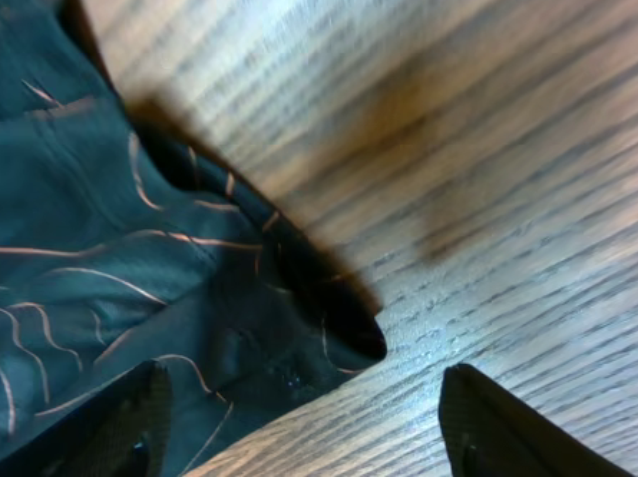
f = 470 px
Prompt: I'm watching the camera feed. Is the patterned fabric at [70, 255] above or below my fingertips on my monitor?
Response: In the picture, the patterned fabric at [70, 255] is above the fingertips.

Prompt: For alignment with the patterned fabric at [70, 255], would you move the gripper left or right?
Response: Looks like left.

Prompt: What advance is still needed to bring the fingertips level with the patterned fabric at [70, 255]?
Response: Something like 0.036 meters.

